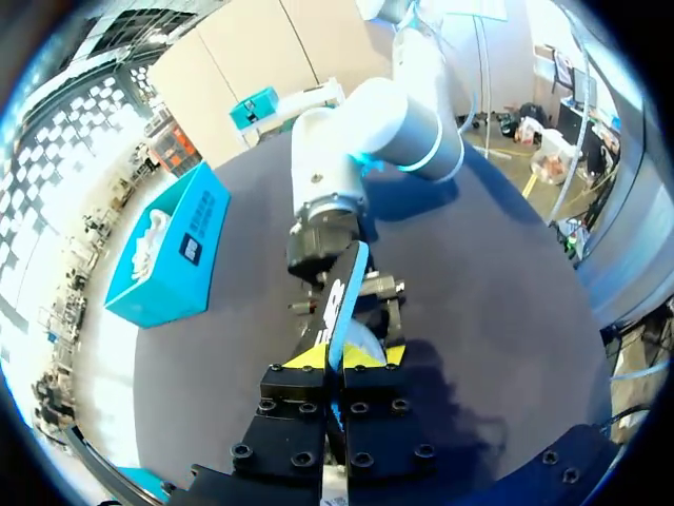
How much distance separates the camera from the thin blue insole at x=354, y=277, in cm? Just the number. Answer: 11.5
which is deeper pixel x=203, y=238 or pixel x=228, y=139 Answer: pixel x=228, y=139
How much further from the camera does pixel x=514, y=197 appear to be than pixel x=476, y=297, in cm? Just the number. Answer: 5.3
